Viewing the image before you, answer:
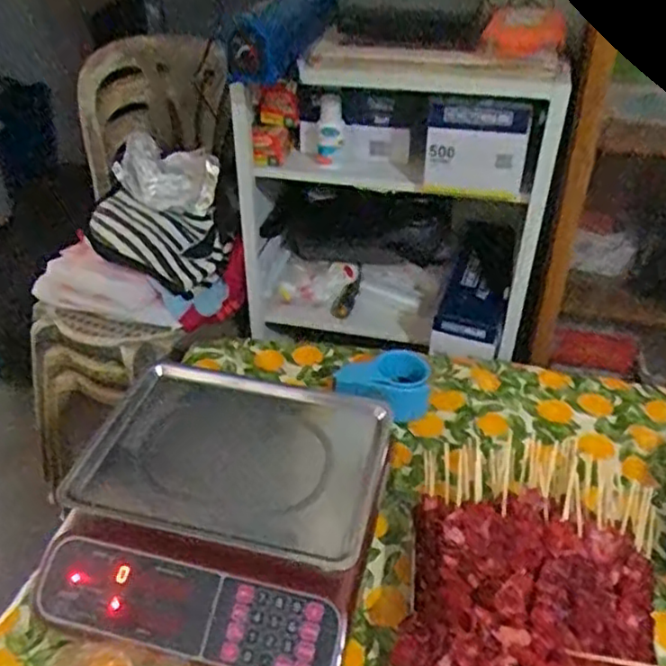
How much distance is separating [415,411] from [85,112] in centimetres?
90.1

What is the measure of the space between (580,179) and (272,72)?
1.630 feet

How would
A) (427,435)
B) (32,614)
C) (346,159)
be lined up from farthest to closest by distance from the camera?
(346,159) > (427,435) > (32,614)

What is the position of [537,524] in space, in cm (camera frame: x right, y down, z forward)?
(19.6, 18.3, 64.7)

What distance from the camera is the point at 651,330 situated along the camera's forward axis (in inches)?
45.57

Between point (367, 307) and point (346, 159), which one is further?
point (367, 307)

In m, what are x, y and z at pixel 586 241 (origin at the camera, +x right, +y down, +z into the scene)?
(0.412, -0.148, 1.096)

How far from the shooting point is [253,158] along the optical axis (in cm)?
112.4

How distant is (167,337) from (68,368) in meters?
0.228

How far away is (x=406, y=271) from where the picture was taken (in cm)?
126.9

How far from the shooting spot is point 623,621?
24.03 inches

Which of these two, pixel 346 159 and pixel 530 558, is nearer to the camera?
pixel 530 558

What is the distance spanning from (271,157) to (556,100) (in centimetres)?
46.3

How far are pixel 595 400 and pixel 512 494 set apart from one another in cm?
36.2

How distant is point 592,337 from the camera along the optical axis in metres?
1.188

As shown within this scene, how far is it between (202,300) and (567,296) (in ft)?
2.112

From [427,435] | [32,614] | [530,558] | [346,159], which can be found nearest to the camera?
[530,558]

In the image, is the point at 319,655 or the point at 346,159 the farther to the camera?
the point at 346,159

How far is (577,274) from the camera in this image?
1.130 metres

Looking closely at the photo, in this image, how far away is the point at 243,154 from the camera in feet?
3.633

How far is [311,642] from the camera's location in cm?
64.7

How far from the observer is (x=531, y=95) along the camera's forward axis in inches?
37.03

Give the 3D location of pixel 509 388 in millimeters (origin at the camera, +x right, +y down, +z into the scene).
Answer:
(259, 81, 986)
